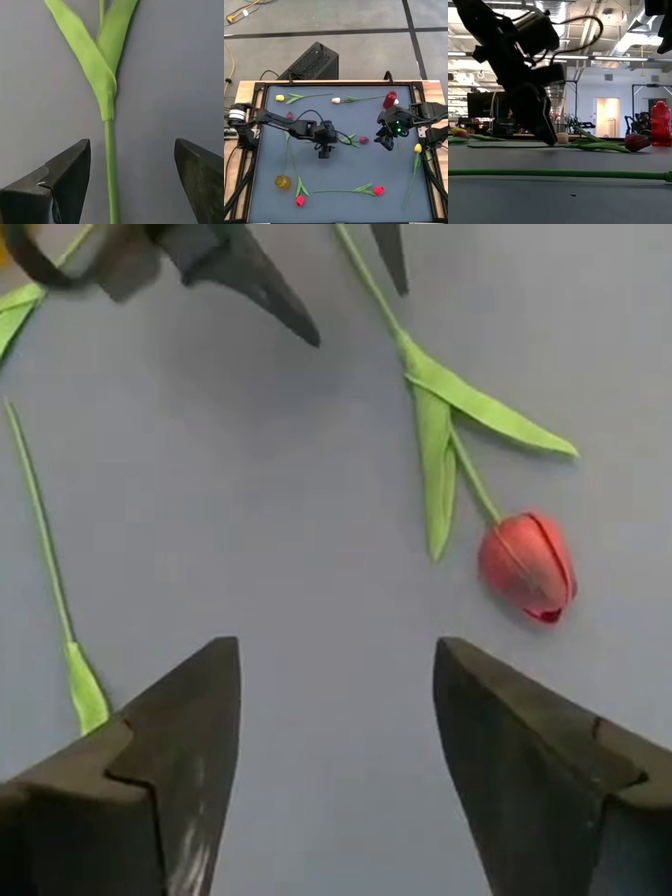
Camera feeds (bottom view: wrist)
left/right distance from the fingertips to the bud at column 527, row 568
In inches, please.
3.7 in to the right.
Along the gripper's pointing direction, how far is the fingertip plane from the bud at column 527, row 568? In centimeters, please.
Approx. 14.4 cm.
